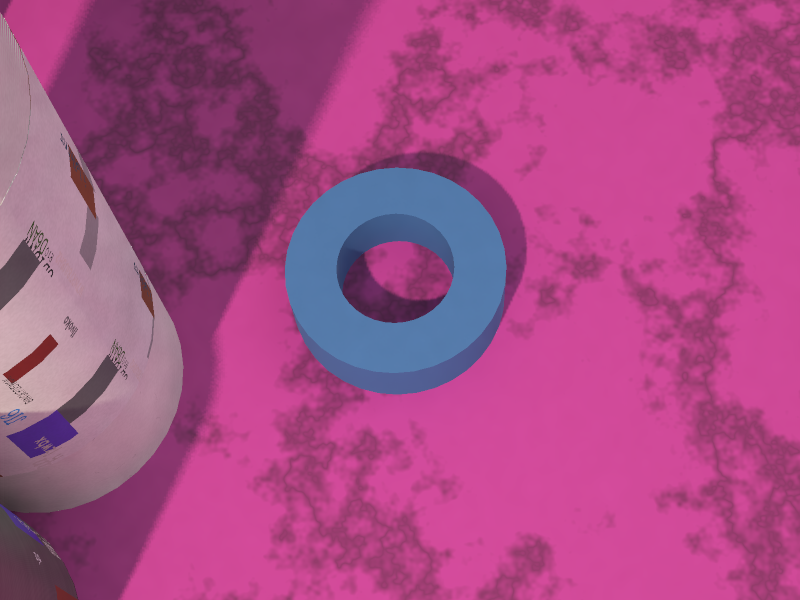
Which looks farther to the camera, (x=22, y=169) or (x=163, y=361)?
(x=163, y=361)

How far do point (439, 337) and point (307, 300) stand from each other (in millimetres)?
37

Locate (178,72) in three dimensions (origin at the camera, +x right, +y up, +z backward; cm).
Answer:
(-6.7, 6.9, -43.6)

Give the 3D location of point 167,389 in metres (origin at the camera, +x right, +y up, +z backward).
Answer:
(-0.062, -0.024, -0.384)

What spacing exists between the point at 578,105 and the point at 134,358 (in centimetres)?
15.8

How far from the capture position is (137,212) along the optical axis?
42.0cm

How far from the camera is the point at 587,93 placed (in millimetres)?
427

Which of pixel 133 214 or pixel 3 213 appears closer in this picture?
pixel 3 213

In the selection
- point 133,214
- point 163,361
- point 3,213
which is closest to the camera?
point 3,213

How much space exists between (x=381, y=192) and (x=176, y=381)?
77 mm

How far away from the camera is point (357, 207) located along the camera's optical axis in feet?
1.299

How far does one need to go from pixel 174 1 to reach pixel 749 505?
228 mm

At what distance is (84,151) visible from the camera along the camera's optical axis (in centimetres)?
42.8

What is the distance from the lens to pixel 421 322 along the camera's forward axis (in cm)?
38.3

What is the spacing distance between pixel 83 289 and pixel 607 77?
0.625 feet

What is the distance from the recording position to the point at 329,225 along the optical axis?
0.394m

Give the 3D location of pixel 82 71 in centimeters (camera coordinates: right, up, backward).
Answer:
(-9.7, 7.0, -43.7)

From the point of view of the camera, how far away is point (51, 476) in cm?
36.0

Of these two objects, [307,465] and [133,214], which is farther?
[133,214]

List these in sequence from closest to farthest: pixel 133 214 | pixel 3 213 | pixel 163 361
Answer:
1. pixel 3 213
2. pixel 163 361
3. pixel 133 214

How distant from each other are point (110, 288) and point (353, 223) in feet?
0.301

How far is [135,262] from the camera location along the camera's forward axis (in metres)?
0.351

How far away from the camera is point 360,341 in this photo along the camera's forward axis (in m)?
0.382
